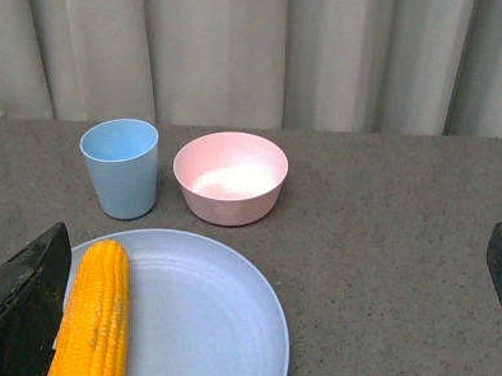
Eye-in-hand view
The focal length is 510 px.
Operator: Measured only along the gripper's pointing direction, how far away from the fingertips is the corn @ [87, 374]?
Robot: Looks like 123 millimeters.
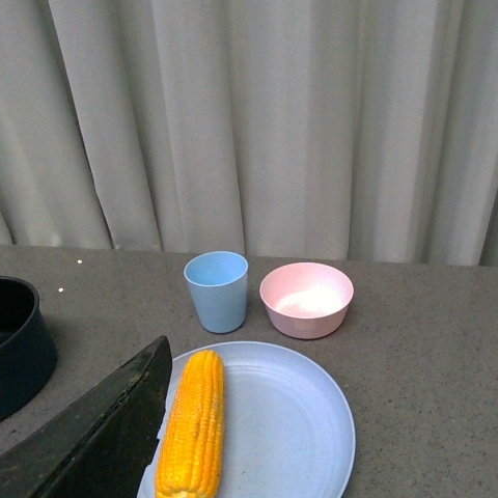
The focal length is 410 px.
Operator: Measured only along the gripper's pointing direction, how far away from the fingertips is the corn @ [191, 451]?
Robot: Looks like 128 millimeters.
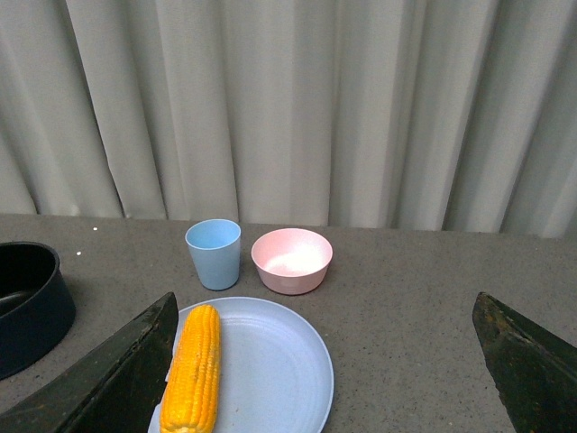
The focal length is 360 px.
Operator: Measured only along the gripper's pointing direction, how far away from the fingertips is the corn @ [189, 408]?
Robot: Looks like 114 millimeters.
